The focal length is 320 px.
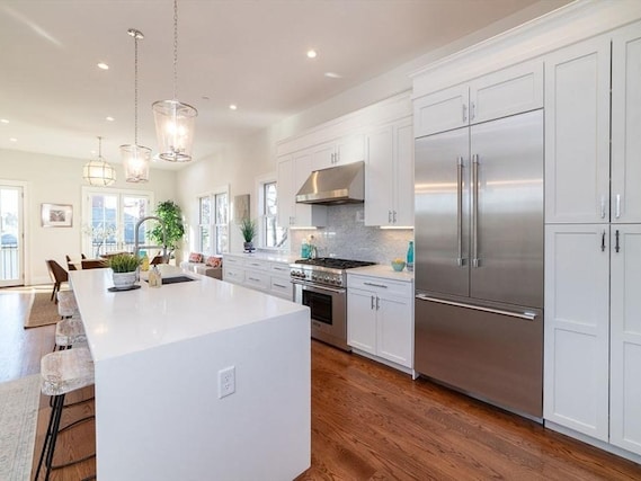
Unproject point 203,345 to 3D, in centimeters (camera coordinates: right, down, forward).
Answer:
(-48, 43, 134)

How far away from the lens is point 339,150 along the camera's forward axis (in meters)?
3.86

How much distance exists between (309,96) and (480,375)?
3.90 m

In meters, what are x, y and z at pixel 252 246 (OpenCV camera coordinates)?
(-1.26, 0.11, 6.07)

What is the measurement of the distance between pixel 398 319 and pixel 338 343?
91cm

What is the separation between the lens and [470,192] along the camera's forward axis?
2434 millimetres

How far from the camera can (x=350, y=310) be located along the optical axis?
3404 millimetres

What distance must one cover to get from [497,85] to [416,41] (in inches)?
47.6

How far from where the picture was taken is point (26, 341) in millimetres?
3861

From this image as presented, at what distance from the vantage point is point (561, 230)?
2053 mm

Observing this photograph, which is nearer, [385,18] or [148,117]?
[385,18]

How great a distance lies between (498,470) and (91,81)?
17.9ft

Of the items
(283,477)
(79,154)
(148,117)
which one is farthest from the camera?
(79,154)

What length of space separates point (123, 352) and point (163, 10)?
282 cm

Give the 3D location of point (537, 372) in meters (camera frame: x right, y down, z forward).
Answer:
(1.45, 0.88, 2.15)

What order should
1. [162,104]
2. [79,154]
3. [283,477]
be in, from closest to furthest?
[283,477]
[162,104]
[79,154]

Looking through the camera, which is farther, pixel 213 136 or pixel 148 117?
pixel 213 136

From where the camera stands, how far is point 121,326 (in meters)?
1.45

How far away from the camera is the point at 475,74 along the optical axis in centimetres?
242

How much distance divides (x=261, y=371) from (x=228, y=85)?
3.76m

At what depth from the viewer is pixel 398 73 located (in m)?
3.69

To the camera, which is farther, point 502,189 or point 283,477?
point 502,189

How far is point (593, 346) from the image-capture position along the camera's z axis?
195 cm
